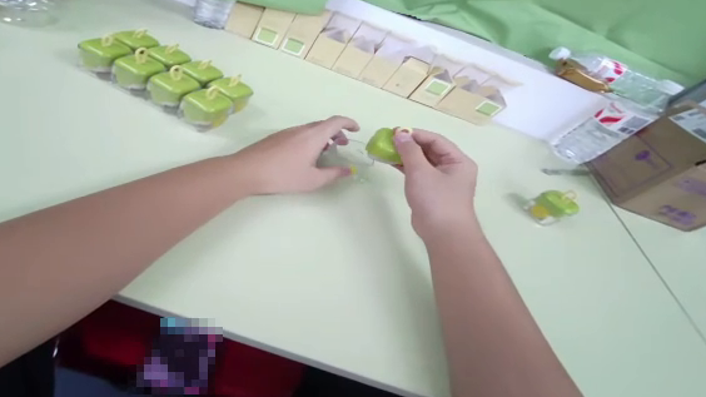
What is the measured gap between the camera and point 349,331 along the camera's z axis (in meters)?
0.33

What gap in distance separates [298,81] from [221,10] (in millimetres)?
209

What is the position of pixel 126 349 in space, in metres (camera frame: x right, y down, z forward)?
(-0.251, 0.212, 0.476)

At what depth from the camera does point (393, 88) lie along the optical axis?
2.198 ft

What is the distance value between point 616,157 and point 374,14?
0.54 meters

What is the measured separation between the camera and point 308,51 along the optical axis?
2.032 ft

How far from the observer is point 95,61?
1.190ft

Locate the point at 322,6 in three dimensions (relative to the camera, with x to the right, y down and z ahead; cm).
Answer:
(-4.5, -39.2, 54.0)

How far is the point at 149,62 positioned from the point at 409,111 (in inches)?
16.47

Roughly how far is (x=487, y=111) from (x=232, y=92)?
19.03 inches

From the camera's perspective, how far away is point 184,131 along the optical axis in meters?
0.38

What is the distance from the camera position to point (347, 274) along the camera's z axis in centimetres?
35.8

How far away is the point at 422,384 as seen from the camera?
0.34m

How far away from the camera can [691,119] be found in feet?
2.24

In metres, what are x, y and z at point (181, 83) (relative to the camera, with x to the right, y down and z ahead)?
(-0.181, -0.157, 0.376)

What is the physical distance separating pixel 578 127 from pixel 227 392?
30.07 inches

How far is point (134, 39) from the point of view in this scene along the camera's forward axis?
0.39 meters
